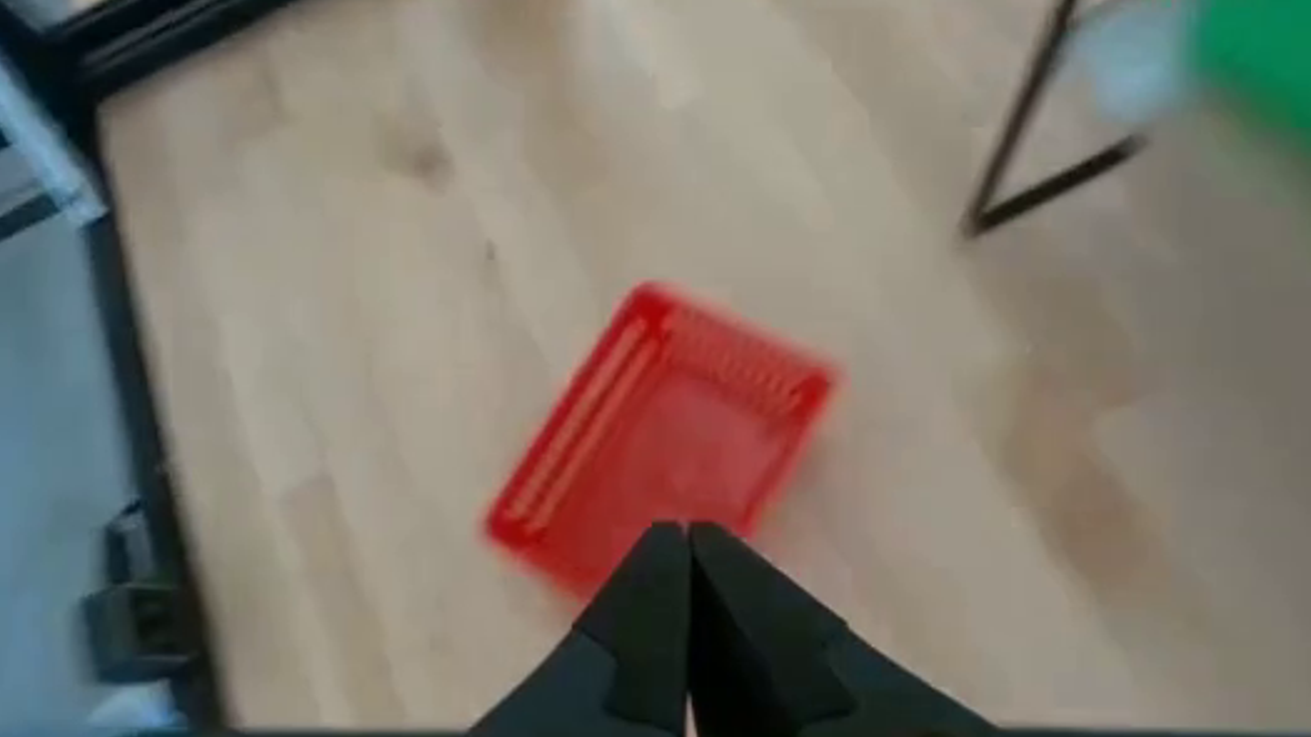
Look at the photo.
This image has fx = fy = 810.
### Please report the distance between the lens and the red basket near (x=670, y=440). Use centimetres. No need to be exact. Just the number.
45

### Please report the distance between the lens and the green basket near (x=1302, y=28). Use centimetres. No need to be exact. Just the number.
25

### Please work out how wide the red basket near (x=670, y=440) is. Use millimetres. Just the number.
119

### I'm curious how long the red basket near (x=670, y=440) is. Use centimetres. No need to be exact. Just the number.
17

